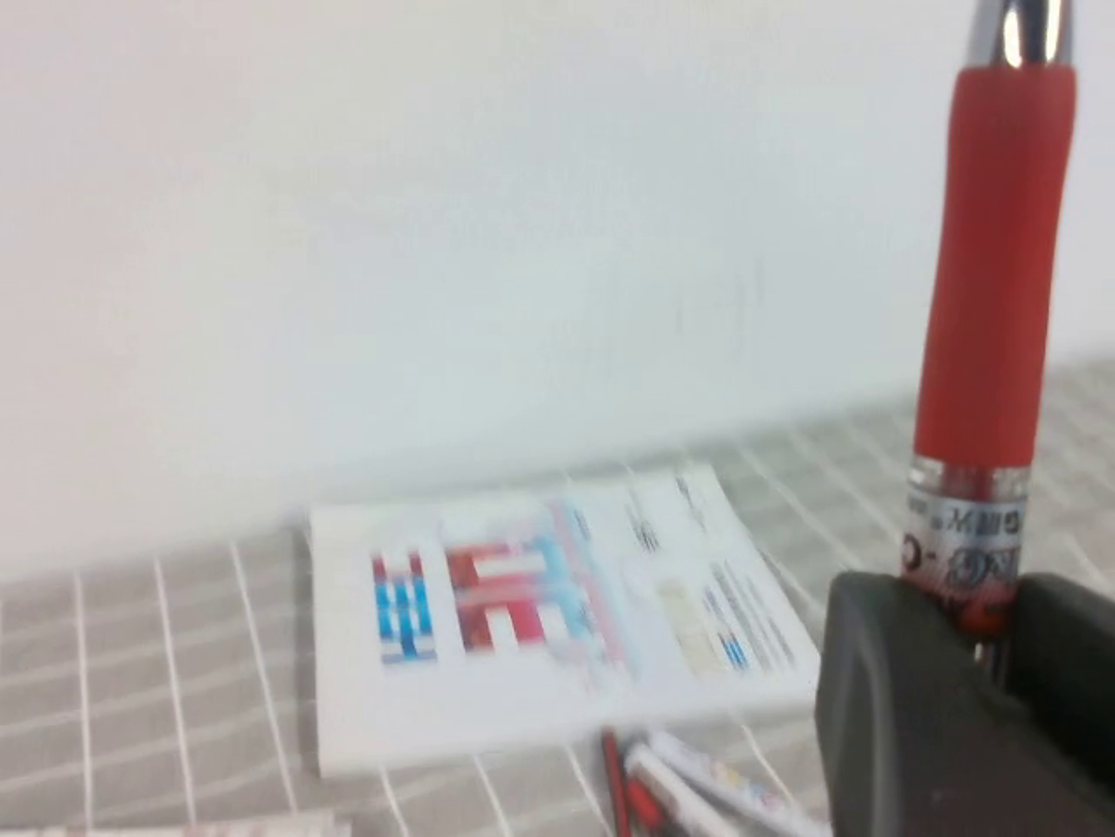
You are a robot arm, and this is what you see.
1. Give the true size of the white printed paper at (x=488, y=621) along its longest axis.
28.4 centimetres, roughly.
